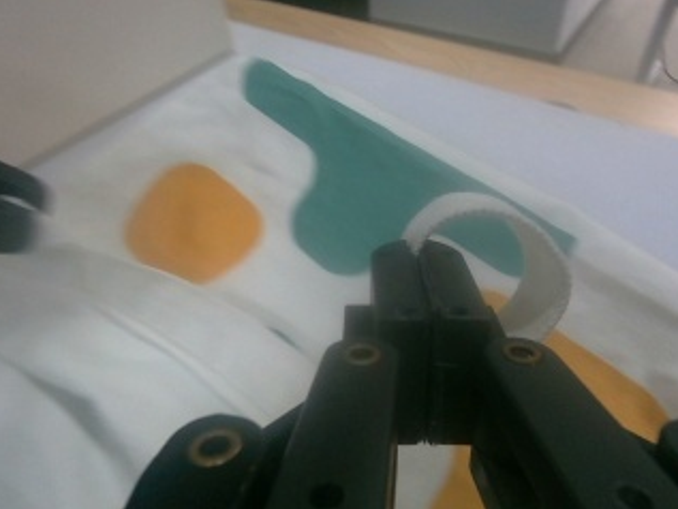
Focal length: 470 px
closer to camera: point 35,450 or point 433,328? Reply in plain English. Point 433,328.
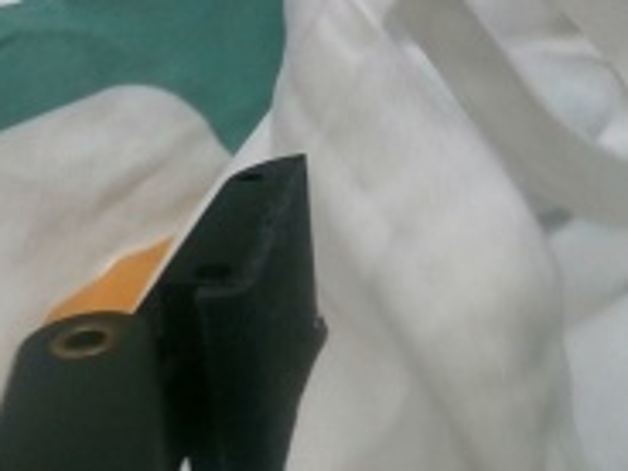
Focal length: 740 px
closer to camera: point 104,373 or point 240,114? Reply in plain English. Point 104,373.
